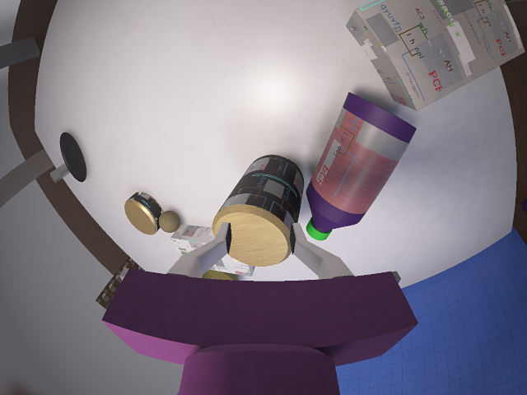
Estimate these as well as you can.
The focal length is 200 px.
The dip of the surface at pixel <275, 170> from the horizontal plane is 90°.
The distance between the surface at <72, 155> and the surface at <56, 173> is 3.5 inches.
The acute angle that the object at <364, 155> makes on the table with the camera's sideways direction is 75°.
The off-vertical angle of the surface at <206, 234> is 0°.
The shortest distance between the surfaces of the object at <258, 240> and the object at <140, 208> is 7.4 inches.
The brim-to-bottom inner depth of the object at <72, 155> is 0.4 inches.
